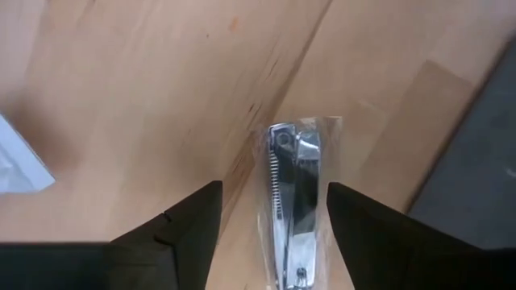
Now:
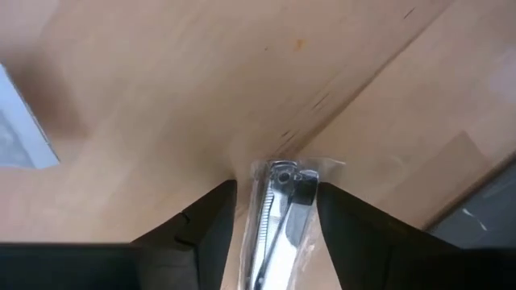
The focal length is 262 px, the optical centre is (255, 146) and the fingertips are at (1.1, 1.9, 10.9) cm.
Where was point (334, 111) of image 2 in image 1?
[289, 73]
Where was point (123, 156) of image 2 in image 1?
[114, 169]
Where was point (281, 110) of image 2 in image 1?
[240, 87]
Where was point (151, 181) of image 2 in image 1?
[144, 188]
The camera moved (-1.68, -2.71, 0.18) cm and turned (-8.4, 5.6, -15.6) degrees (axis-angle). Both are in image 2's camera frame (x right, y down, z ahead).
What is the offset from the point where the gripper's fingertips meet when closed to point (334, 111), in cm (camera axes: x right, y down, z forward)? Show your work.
Same point in image 1: (289, 73)
Lens distortion: small
Without the rotation = (289, 73) rotated by (8.4, -5.6, 15.6) degrees = (289, 40)
Shift in y = 40 - 111 = -71 px
Pixels from centre = 40 - 146 = -106 px
Depth = (focal length × move down - pixels from centre × move ahead) / shift = (262 × (-2.71) - (-106) × 0.18) / (-71) = (-710.02 - (-19.08)) / (-71) = -690.94 / (-71) = 9.7 cm
Right of the camera = (x - centre x) × depth / focal length = (334 - 255) × 9.7 / 262 = 2.9 cm
Down from the camera = (y - centre y) × depth / focal length = (111 - 146) × 9.7 / 262 = -1.3 cm
From the fingertips = (right, down, depth) - fingertips = (2.9, -1.3, 9.7) - (1.1, 1.9, 10.9) = (1.8, -3.2, -1.2) cm
Between the fingers? no
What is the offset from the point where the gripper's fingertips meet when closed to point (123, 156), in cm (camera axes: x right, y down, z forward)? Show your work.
Same point in image 1: (114, 169)
Lens distortion: small
Without the rotation = (114, 169) rotated by (8.4, -5.6, 15.6) degrees = (82, 86)
Shift in y = 86 - 156 = -70 px
Pixels from centre = 86 - 146 = -60 px
Depth = (focal length × move down - pixels from centre × move ahead) / shift = (262 × (-2.71) - (-60) × 0.18) / (-70) = (-710.02 - (-10.8)) / (-70) = -699.22 / (-70) = 10.0 cm
Right of the camera = (x - centre x) × depth / focal length = (123 - 255) × 10.0 / 262 = -5.0 cm
Down from the camera = (y - centre y) × depth / focal length = (156 - 146) × 10.0 / 262 = 0.4 cm
From the fingertips = (right, down, depth) - fingertips = (-5.0, 0.4, 10.0) - (1.1, 1.9, 10.9) = (-6.1, -1.5, -0.9) cm
Between the fingers? no
